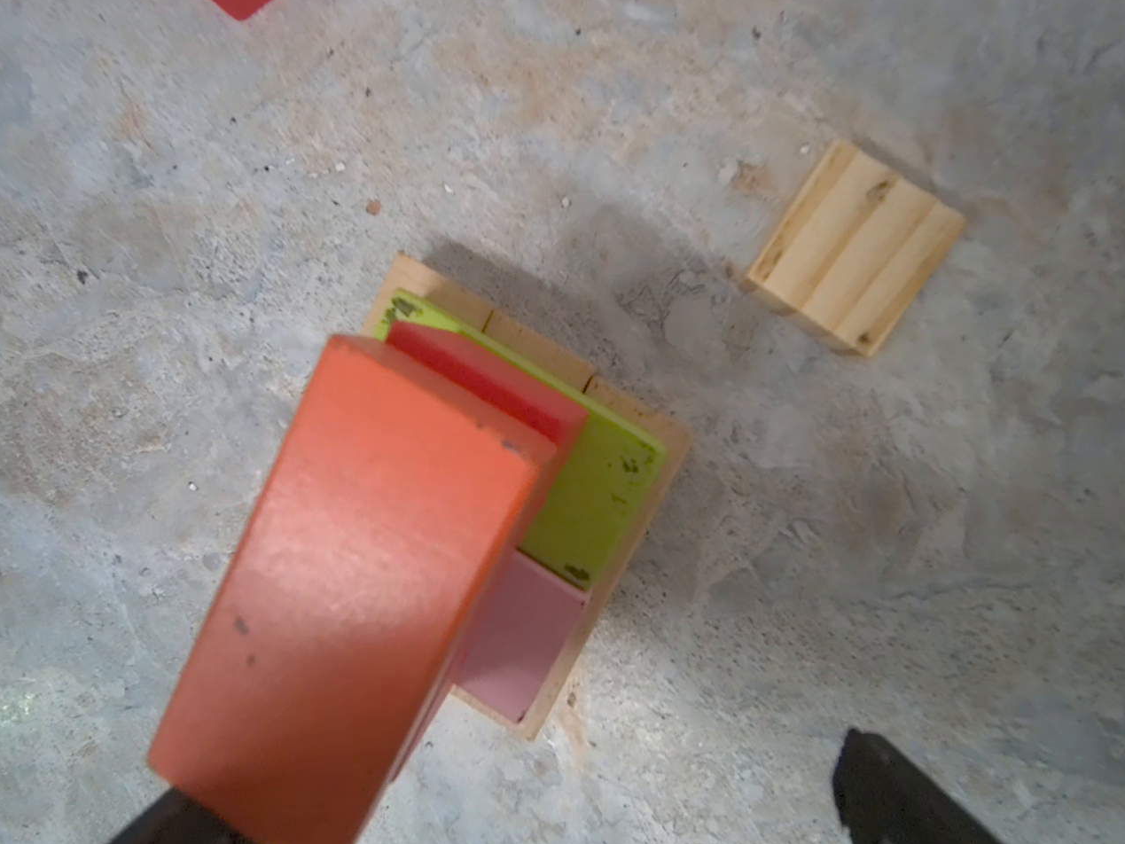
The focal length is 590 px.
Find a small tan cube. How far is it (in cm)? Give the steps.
Location: (866, 233)
Edges: (787, 209), (915, 293)
Size in the image = sqrt((915 - 787)**2 + (293 - 209)**2) = 153 px
Actual size ~ 2.9 cm
Depth = focal length * actual size / size in the image = 590 * 2.9 / 153 = 11.2 cm
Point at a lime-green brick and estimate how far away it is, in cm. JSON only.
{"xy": [600, 488], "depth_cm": 11.3}
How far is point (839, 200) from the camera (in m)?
0.117
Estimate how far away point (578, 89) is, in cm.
13.6
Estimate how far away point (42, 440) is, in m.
0.163
